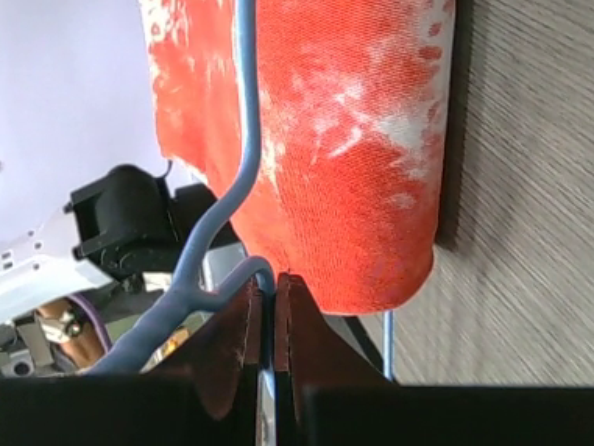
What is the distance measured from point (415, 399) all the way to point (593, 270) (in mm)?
162

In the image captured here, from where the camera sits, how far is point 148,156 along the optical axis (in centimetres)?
84.4

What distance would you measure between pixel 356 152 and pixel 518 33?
0.203 ft

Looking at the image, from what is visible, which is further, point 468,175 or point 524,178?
point 468,175

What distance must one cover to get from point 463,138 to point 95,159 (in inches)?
26.98

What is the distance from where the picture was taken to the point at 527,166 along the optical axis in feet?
0.629

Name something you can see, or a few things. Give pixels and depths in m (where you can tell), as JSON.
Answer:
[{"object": "hanger", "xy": [247, 38]}, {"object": "trousers", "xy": [345, 69], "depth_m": 0.194}]

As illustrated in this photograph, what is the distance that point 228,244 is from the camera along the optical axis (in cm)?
52.4

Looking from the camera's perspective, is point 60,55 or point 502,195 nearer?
point 502,195

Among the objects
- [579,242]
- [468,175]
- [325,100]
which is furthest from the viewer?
[468,175]

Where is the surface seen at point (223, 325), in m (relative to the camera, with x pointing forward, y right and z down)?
(0.103, -0.012, 0.017)

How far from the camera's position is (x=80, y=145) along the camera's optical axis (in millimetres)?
795

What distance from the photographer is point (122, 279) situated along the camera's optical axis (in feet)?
1.670

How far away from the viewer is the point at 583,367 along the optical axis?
191mm

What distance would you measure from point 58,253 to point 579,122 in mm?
425

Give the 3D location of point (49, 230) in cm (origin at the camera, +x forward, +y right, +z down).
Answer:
(50.4, -20.7, 0.6)

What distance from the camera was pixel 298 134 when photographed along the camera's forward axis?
0.210 metres

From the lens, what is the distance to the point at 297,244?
235mm
